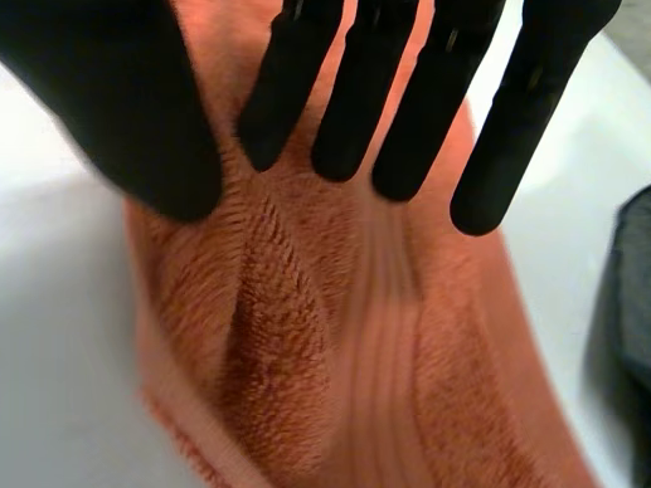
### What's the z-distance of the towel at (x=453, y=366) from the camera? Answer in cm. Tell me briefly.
Looking through the camera, the towel at (x=453, y=366) is about 15.4 centimetres away.

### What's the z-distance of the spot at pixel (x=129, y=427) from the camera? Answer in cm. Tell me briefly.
Looking through the camera, the spot at pixel (x=129, y=427) is about 10.9 centimetres away.

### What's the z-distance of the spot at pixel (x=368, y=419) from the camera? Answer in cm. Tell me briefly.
Looking through the camera, the spot at pixel (x=368, y=419) is about 13.1 centimetres away.

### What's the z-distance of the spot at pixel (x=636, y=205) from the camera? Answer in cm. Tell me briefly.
Looking through the camera, the spot at pixel (x=636, y=205) is about 28.5 centimetres away.

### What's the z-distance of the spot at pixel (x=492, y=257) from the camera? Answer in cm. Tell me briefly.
Looking through the camera, the spot at pixel (x=492, y=257) is about 20.0 centimetres away.

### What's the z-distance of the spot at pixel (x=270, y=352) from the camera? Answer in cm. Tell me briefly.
Looking through the camera, the spot at pixel (x=270, y=352) is about 12.9 centimetres away.

